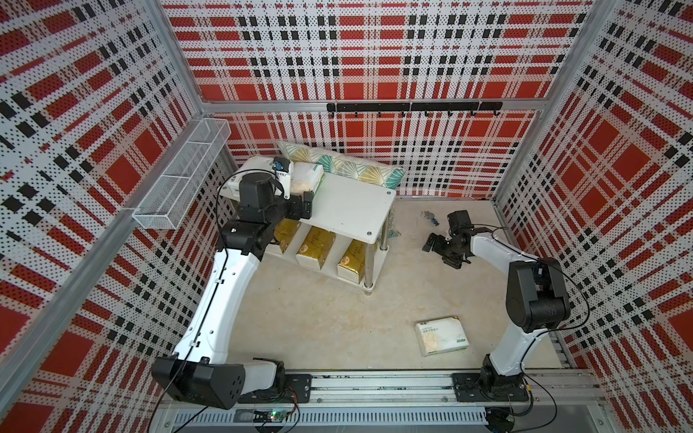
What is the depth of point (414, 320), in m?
0.880
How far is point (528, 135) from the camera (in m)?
0.998
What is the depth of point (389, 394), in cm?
74.2
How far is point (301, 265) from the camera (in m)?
0.923
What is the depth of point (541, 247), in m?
0.988
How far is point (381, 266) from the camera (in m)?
0.949
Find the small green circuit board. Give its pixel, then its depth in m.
(274, 416), 0.700 m
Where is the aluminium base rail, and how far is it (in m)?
(343, 401), 0.743 m
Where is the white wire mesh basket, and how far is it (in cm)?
(164, 205), 69.7 cm
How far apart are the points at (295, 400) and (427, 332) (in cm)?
41.8
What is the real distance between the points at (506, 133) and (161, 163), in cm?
117.1
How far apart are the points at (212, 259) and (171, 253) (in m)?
0.215
